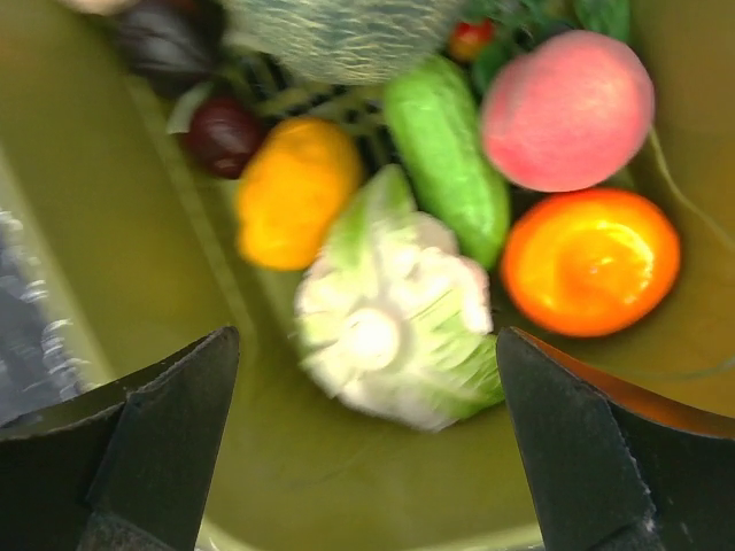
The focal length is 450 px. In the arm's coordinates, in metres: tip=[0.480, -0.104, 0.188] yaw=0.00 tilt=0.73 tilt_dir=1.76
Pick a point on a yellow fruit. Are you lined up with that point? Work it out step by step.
Yellow fruit: at (304, 172)
Going straight down, the gripper lands at: (393, 296)
Error right in the picture ≈ -0.050 m
Error up in the picture ≈ 0.062 m
Picture right, in the arm's axes = (cos(yaw), sin(yaw)) = (cos(0.00), sin(0.00)) = (1.000, 0.000)
Picture up, in the arm's axes = (-sin(yaw), cos(yaw)) = (0.000, 1.000)
Move = error right × picture right + error up × picture up = -0.050 × (1.000, 0.000) + 0.062 × (0.000, 1.000) = (-0.050, 0.062) m
Goal = tip + move = (0.480, -0.104) + (-0.050, 0.062) = (0.430, -0.042) m
Length of the move = √((-0.050)² + 0.062²) = 0.080 m
Lined up (within 0.02 m)? 0.080 ≥ 0.02, so no
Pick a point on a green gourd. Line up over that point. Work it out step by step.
Green gourd: at (430, 108)
Going straight down, the gripper lands at: (393, 296)
Error right in the picture ≈ 0.016 m
Error up in the picture ≈ 0.094 m
Picture right, in the arm's axes = (cos(yaw), sin(yaw)) = (cos(0.00), sin(0.00)) = (1.000, 0.000)
Picture up, in the arm's axes = (-sin(yaw), cos(yaw)) = (0.000, 1.000)
Move = error right × picture right + error up × picture up = 0.016 × (1.000, 0.000) + 0.094 × (0.000, 1.000) = (0.016, 0.094) m
Goal = tip + move = (0.480, -0.104) + (0.016, 0.094) = (0.496, -0.010) m
Length of the move = √(0.016² + 0.094²) = 0.095 m
Already lined up (within 0.02 m)? 0.095 ≥ 0.02, so no
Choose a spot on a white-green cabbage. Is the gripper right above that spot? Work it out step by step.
White-green cabbage: at (394, 321)
Going straight down, the gripper lands at: (393, 296)
Error right in the picture ≈ 0.001 m
Error up in the picture ≈ -0.012 m
Picture right, in the arm's axes = (cos(yaw), sin(yaw)) = (cos(0.00), sin(0.00)) = (1.000, 0.000)
Picture up, in the arm's axes = (-sin(yaw), cos(yaw)) = (0.000, 1.000)
Move = error right × picture right + error up × picture up = 0.001 × (1.000, 0.000) + (-0.012) × (0.000, 1.000) = (0.001, -0.012) m
Goal = tip + move = (0.480, -0.104) + (0.001, -0.012) = (0.481, -0.116) m
Length of the move = √(0.001² + (-0.012)²) = 0.012 m
Lined up (within 0.02 m)? 0.012 < 0.02, so yes
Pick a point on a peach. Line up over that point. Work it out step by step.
Peach: at (567, 109)
Going straight down, the gripper lands at: (393, 296)
Error right in the picture ≈ 0.076 m
Error up in the picture ≈ 0.084 m
Picture right, in the arm's axes = (cos(yaw), sin(yaw)) = (cos(0.00), sin(0.00)) = (1.000, 0.000)
Picture up, in the arm's axes = (-sin(yaw), cos(yaw)) = (0.000, 1.000)
Move = error right × picture right + error up × picture up = 0.076 × (1.000, 0.000) + 0.084 × (0.000, 1.000) = (0.076, 0.084) m
Goal = tip + move = (0.480, -0.104) + (0.076, 0.084) = (0.556, -0.020) m
Length of the move = √(0.076² + 0.084²) = 0.113 m
Already lined up (within 0.02 m)? 0.113 ≥ 0.02, so no
